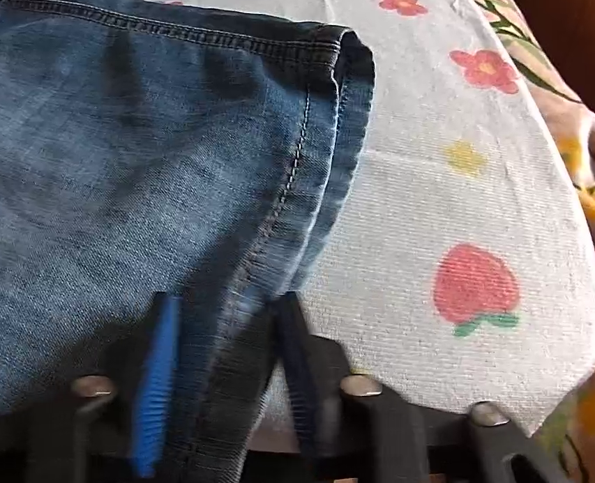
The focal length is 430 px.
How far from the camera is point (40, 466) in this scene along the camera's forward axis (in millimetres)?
50

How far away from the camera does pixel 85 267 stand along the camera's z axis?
10.9 cm

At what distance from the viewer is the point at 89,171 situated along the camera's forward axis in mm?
130

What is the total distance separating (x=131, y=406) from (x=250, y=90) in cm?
12.3

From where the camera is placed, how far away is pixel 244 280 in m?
0.116

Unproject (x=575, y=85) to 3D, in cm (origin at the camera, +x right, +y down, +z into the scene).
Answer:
(104.7, -52.7, 128.1)

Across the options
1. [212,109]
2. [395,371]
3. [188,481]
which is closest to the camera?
[188,481]

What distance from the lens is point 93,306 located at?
0.343 ft

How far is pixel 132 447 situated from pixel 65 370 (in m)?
0.046

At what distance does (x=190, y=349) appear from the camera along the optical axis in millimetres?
103

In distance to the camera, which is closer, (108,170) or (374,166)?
(108,170)

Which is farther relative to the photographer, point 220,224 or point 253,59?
point 253,59

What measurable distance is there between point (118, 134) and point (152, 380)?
10.0cm

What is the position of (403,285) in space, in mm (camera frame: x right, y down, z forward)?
(33, 14, 132)

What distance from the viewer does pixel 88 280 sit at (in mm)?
108

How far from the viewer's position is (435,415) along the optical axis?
7.7 centimetres

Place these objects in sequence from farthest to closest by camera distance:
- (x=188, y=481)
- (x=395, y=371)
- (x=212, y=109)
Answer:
(x=212, y=109)
(x=395, y=371)
(x=188, y=481)

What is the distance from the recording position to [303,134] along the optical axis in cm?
14.8

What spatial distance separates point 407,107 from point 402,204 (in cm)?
5.8

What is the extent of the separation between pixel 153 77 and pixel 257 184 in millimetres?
70

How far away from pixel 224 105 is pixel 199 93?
0.013 meters

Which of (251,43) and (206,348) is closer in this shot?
(206,348)

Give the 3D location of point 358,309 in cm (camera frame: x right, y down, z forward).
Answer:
(1.8, 2.0, 12.7)
